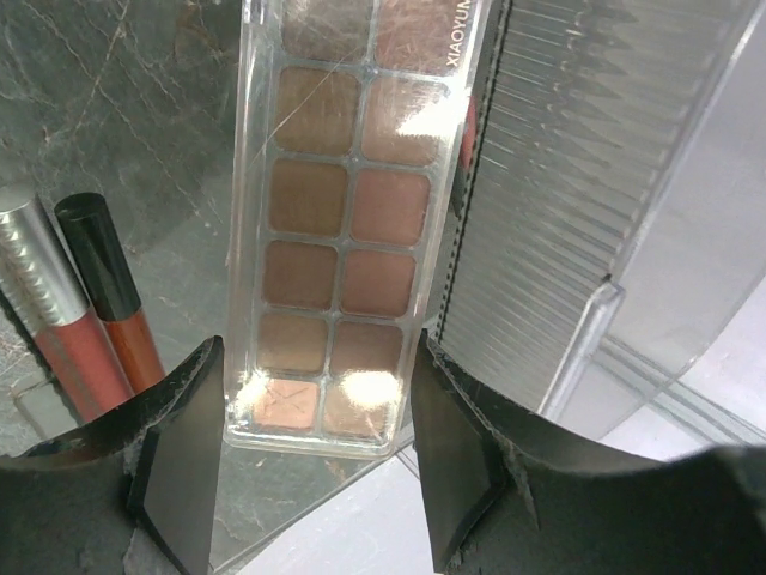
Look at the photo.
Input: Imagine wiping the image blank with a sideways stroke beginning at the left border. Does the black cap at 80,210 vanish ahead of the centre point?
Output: yes
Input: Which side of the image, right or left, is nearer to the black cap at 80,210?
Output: left
